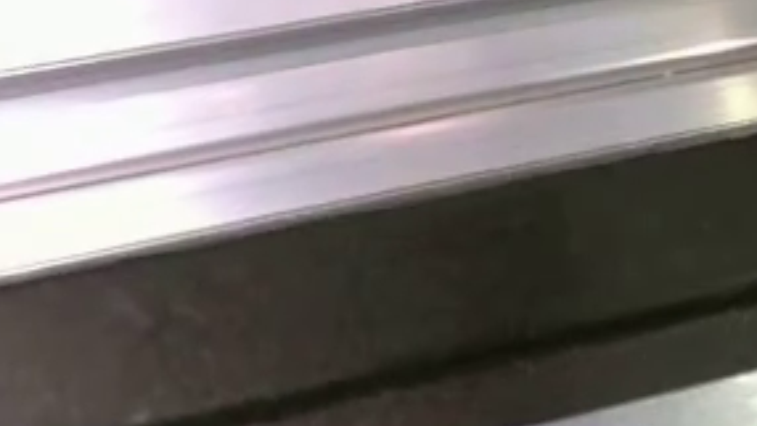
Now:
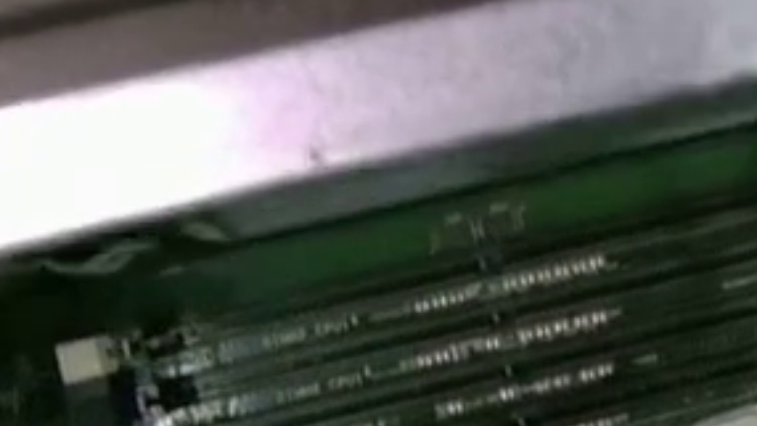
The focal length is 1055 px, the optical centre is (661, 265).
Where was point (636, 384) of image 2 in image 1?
out of view
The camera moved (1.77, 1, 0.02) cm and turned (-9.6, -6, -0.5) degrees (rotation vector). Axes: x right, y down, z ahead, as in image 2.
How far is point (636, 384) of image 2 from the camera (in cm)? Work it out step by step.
In image 1: out of view, so can't triangulate
Estimated depth ≈ 20.1 cm
